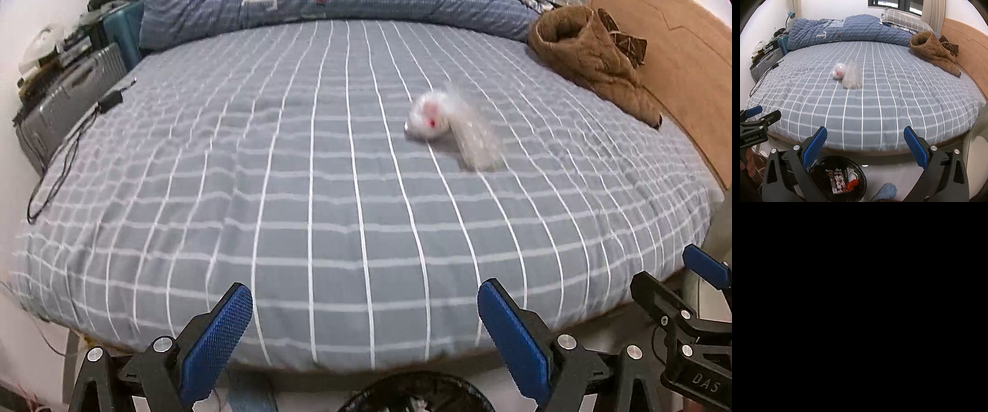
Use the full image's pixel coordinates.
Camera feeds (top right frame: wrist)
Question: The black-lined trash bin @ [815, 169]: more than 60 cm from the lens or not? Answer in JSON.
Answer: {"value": false}

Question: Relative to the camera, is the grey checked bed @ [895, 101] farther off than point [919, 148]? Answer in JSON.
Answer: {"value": true}

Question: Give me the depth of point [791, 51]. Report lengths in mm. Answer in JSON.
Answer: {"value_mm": 786}

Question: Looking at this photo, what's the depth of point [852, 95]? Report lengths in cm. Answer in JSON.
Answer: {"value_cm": 30.2}

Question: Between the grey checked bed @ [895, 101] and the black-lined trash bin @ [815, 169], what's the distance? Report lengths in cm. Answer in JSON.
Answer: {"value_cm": 49.7}

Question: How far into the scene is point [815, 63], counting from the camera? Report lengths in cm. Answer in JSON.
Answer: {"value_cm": 48.4}

